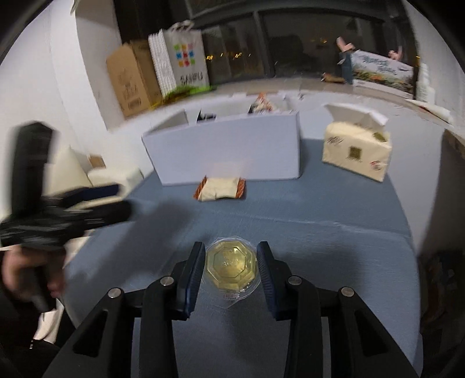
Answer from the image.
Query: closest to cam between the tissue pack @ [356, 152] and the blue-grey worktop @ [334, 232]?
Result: blue-grey worktop
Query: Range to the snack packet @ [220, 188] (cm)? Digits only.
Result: 30
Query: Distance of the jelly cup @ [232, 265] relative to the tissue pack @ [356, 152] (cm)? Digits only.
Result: 29
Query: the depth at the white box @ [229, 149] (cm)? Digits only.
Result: 29
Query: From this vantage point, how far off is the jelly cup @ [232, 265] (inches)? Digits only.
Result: 4
